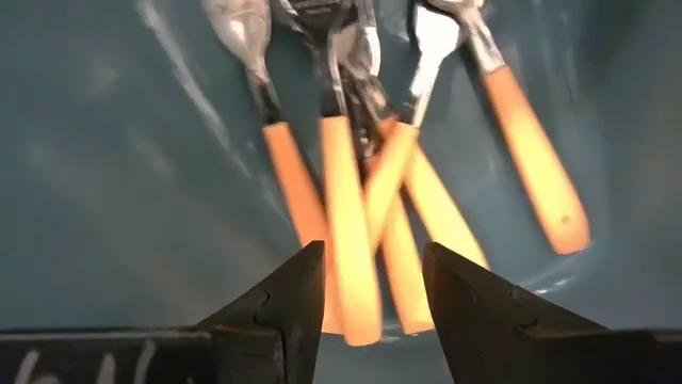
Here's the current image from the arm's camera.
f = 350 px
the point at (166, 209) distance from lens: 0.17 m
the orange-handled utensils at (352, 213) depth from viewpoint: 0.14 m
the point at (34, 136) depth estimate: 0.16 m
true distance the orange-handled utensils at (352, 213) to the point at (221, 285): 0.10 m
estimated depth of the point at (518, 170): 0.17 m
